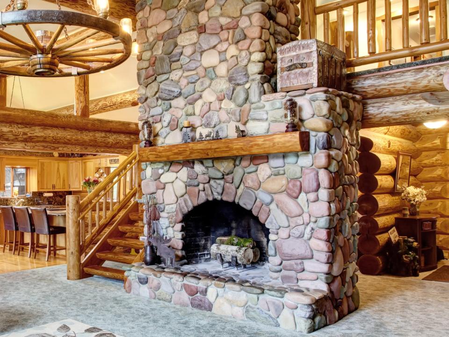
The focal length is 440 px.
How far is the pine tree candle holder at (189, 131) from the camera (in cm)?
520.3
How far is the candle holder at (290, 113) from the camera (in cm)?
427.3
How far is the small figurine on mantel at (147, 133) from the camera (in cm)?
557.4
